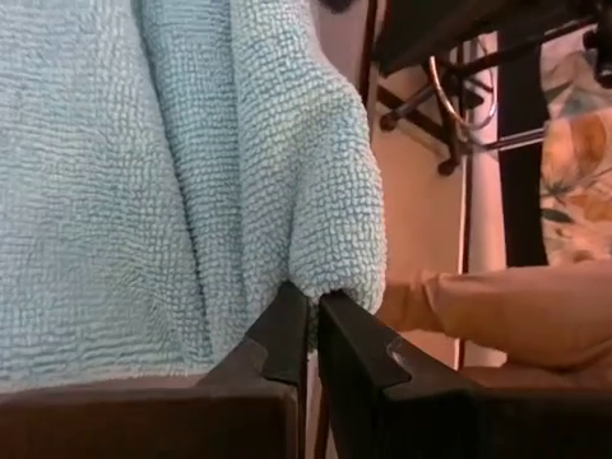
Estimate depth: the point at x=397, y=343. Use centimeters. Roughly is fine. Depth: 7 centimeters.
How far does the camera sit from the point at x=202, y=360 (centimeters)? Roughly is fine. Its depth is about 11 centimeters.
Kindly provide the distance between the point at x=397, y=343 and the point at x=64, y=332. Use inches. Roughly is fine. Roughly 3 inches.
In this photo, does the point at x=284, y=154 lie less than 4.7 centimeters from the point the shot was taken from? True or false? false
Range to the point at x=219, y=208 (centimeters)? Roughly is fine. Its depth is about 12 centimeters.
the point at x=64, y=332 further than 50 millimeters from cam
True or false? true
